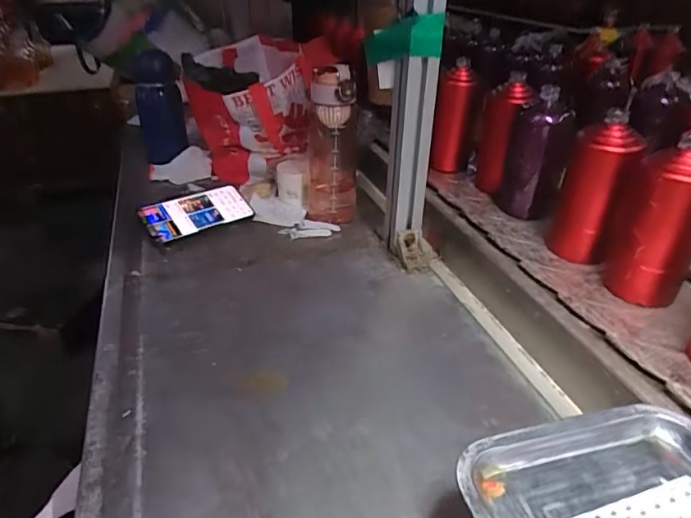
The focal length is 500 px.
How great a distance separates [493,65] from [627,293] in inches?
32.42

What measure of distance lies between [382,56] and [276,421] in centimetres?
44.9

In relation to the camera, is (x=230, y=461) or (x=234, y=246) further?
(x=234, y=246)

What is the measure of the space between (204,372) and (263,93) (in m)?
0.477

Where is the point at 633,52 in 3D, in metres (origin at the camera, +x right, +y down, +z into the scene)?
(0.785, -0.565, 1.354)

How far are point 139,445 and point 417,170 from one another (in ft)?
1.490

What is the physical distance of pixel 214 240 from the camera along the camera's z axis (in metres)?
0.726

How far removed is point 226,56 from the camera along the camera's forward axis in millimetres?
945

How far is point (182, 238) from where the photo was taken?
71.4 centimetres

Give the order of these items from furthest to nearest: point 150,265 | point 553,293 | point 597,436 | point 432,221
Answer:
point 432,221
point 150,265
point 553,293
point 597,436

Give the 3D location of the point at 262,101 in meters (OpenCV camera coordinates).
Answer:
(-0.138, -0.262, 0.822)

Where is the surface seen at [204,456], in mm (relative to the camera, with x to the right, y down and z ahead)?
(-118, 166, 417)

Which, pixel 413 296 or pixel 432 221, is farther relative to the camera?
pixel 432 221

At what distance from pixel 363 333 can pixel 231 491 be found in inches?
9.07

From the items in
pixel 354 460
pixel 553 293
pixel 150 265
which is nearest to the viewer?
pixel 354 460

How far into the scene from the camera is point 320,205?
31.95 inches

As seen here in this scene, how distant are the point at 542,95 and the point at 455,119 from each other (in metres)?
0.209

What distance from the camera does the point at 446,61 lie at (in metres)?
1.346

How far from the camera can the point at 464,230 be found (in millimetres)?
716

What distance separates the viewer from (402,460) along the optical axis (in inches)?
16.92

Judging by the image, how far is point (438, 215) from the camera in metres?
0.745

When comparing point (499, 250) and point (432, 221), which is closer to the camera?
point (499, 250)

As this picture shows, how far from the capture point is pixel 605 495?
1.143ft
